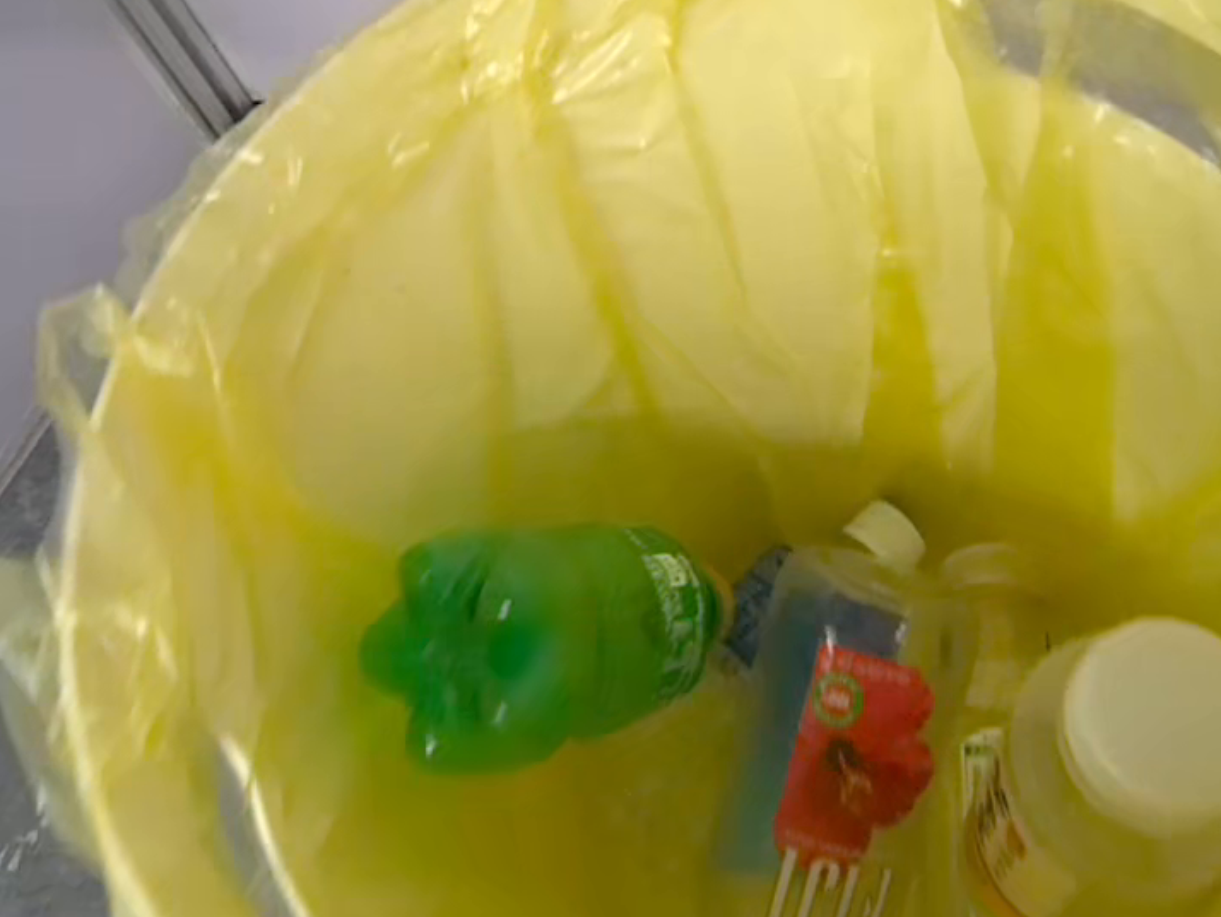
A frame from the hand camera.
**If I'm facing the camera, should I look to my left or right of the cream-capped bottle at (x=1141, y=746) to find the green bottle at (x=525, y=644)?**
Right

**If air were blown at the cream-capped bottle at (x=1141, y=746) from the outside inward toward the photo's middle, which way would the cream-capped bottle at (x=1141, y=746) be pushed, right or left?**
Left

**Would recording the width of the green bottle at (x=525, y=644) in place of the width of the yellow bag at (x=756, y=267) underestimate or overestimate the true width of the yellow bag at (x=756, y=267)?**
Underestimate

